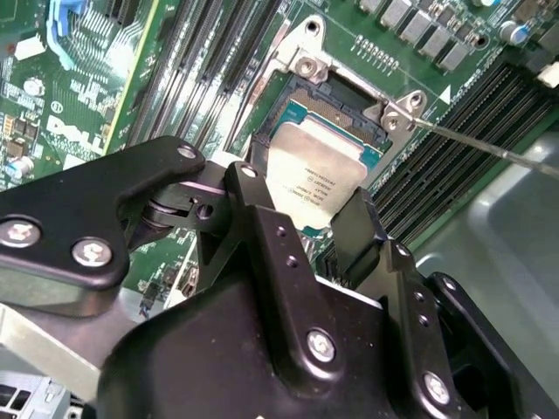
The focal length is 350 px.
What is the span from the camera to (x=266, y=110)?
15.6cm

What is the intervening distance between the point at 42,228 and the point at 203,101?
105 mm

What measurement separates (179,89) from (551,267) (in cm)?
17.1

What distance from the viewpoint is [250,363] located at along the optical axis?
0.197ft

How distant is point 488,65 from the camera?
5.70 inches

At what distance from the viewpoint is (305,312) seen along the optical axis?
0.223 feet

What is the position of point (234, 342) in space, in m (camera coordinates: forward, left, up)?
(0.062, 0.008, -0.024)

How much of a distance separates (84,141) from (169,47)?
66 millimetres

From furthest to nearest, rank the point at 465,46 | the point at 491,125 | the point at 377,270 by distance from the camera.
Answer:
the point at 491,125 > the point at 465,46 > the point at 377,270

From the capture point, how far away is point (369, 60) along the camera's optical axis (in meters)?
0.144

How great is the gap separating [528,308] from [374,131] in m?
0.097

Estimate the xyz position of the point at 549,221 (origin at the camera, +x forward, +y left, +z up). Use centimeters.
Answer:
(14.8, -11.7, -0.6)

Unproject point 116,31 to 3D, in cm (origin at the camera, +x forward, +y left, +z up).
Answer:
(13.9, 6.6, 7.1)

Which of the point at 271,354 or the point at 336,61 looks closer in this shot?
the point at 271,354

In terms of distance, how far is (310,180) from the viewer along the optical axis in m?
0.149

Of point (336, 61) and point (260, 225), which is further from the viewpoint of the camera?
point (336, 61)

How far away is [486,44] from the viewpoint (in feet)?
0.461

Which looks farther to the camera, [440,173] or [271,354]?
[440,173]

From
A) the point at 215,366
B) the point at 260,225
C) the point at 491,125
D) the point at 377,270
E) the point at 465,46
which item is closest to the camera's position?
the point at 215,366

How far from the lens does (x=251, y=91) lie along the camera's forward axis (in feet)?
0.495

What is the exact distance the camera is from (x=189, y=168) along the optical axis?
0.102 m

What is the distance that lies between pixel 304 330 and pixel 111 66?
0.459 ft
